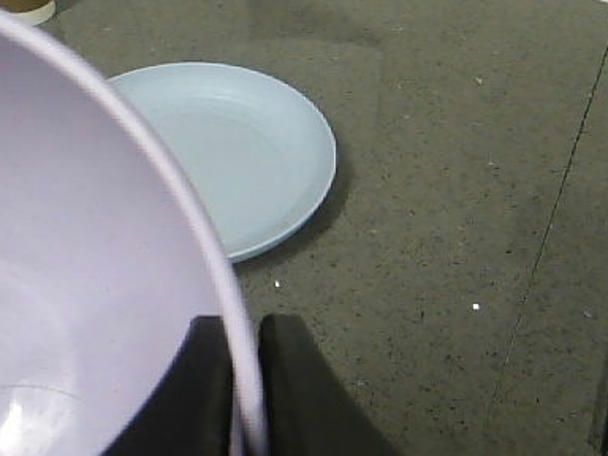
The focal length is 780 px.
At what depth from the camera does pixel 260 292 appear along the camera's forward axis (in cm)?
51.8

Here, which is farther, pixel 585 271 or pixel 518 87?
pixel 518 87

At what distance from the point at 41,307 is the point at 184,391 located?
0.077 metres

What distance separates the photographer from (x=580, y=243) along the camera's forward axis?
0.566 metres

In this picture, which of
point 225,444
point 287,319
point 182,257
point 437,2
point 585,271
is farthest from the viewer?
point 437,2

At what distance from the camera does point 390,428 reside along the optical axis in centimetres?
45.8

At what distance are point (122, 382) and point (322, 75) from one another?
1.866ft

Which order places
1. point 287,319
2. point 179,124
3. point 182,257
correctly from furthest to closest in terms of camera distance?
point 179,124, point 182,257, point 287,319

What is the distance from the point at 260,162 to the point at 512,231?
7.49 inches

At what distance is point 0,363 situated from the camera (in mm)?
157

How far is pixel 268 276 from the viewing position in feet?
1.733

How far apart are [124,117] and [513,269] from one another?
467 millimetres

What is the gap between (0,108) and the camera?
134 mm

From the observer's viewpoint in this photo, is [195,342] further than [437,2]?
No

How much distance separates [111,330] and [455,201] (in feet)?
1.515

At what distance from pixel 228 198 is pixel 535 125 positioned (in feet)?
0.876

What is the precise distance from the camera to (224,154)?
60.3 cm

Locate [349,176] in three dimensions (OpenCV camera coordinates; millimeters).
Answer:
(34, -40, 600)

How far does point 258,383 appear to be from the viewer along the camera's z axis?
0.102 metres

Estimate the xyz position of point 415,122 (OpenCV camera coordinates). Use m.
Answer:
(0.092, -0.088, 0.651)

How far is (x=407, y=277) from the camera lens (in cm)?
53.4

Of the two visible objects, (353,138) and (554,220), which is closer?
(554,220)

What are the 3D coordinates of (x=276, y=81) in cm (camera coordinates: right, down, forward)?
(-2.3, -12.0, 63.4)
